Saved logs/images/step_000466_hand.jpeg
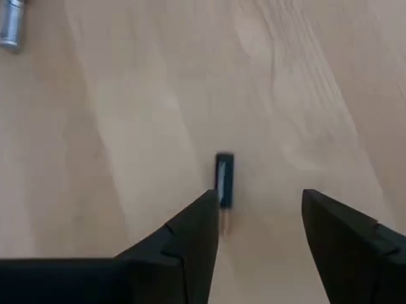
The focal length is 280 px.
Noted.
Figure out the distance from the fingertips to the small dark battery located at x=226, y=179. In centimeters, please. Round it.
5 centimetres

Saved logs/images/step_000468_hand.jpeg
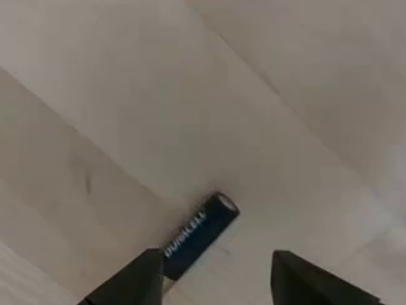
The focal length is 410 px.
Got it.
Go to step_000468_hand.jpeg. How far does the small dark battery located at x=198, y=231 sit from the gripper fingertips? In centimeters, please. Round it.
2 centimetres

